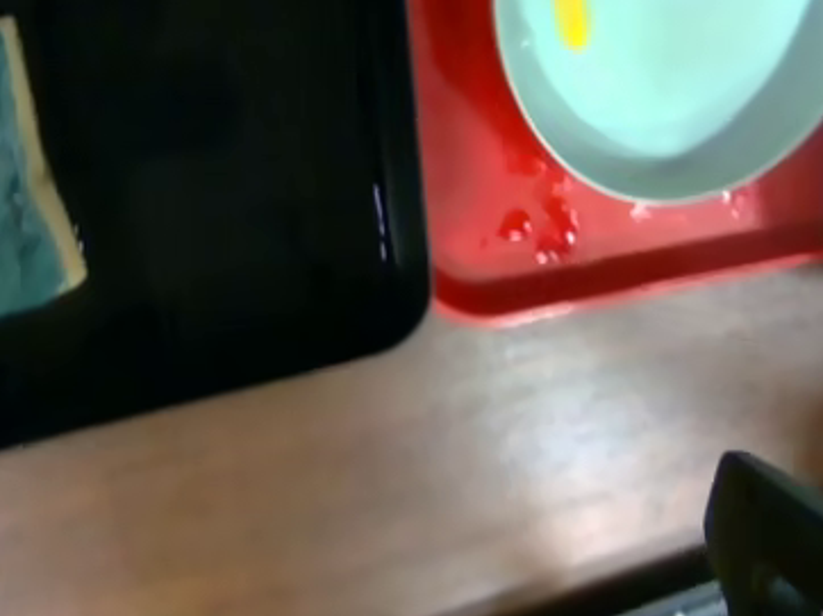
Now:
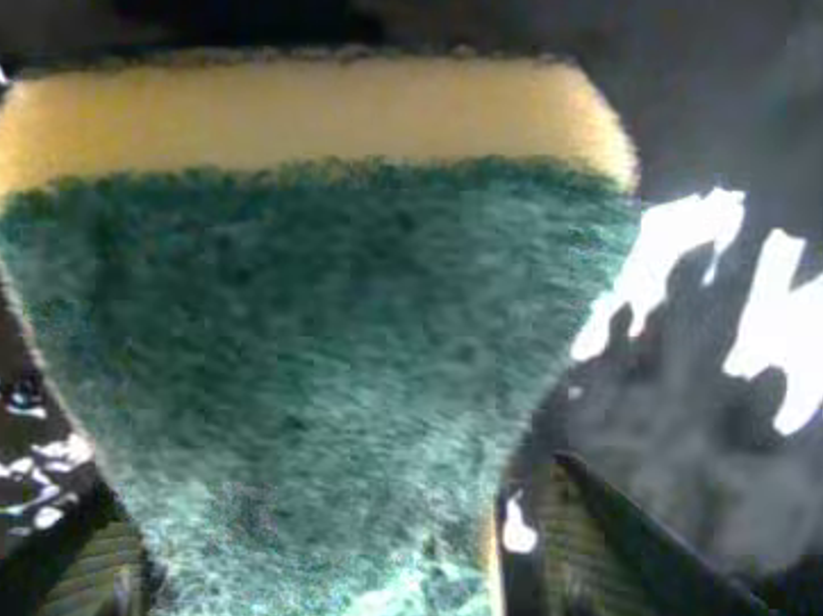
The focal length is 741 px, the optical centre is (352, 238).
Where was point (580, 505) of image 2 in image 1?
on the gripper
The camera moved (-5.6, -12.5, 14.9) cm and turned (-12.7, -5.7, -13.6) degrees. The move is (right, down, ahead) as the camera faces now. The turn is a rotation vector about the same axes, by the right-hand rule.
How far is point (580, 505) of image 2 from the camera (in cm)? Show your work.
Match in image 1: it moves with the camera, so can't triangulate
Estimated depth ≈ 8.3 cm
